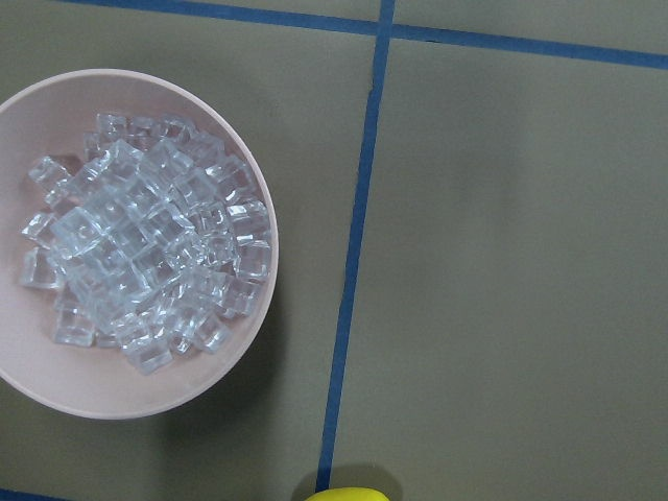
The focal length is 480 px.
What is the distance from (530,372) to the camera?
1.202 ft

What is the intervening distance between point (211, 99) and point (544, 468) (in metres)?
0.380

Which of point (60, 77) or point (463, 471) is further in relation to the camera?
point (463, 471)

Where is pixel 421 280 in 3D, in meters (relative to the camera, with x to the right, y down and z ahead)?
(0.065, 0.024, 0.366)

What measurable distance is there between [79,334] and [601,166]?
0.394 metres

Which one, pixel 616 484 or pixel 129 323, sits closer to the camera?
pixel 129 323

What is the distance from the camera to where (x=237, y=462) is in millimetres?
381

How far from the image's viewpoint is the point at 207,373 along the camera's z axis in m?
0.305

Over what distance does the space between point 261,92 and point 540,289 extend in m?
0.257

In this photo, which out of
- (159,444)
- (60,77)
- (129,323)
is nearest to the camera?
(60,77)

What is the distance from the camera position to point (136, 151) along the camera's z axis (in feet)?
1.054

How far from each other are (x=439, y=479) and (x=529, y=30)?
1.131 ft

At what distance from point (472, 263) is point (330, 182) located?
12.3cm

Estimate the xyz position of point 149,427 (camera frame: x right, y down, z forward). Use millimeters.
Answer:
(-147, 142, 383)

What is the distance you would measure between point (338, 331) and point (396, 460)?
0.111 metres

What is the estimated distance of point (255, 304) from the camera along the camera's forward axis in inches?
12.55

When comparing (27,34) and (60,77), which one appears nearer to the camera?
(60,77)

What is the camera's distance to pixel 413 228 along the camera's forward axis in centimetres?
36.4

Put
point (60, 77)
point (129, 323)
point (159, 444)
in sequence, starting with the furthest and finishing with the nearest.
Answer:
point (159, 444) > point (129, 323) > point (60, 77)

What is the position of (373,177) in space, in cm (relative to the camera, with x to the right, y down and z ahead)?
(2.9, -5.4, 36.3)

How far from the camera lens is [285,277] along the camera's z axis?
0.371m

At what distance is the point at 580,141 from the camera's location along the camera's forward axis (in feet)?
1.164

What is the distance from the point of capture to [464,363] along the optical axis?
0.368 meters
